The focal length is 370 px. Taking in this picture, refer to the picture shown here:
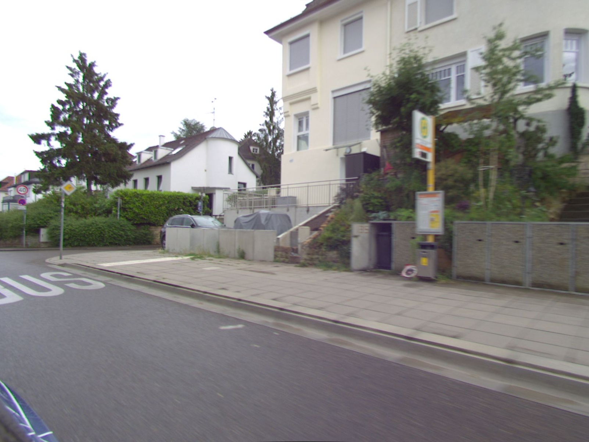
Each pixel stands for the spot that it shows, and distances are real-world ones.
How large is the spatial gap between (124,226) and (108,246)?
1.51 metres

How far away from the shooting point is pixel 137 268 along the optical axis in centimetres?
1093

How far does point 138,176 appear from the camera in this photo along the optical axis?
35797mm

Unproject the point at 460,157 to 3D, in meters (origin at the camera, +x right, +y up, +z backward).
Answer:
(4.71, 1.74, -10.28)

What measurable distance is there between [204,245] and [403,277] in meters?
8.40

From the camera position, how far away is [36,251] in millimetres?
22413

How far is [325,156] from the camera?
657 inches

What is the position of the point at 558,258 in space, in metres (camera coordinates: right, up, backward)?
(4.71, -0.66, -6.41)

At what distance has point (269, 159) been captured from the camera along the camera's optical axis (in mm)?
47118

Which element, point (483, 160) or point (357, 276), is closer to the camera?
point (357, 276)

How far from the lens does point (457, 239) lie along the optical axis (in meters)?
8.32

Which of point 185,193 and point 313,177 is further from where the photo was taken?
point 185,193

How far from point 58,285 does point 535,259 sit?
10625 millimetres

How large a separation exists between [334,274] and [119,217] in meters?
19.9

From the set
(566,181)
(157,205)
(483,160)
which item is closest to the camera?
(566,181)

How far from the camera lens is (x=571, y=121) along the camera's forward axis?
10.4 metres

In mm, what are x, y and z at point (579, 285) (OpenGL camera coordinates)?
(4945, -1082, -6199)

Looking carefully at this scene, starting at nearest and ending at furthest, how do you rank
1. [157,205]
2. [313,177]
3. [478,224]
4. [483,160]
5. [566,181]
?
[478,224], [566,181], [483,160], [313,177], [157,205]

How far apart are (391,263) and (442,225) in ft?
6.12

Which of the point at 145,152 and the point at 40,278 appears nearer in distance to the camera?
the point at 40,278

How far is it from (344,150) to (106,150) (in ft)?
64.9

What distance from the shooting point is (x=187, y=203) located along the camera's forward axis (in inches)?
1043

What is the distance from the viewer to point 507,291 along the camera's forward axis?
6900 mm
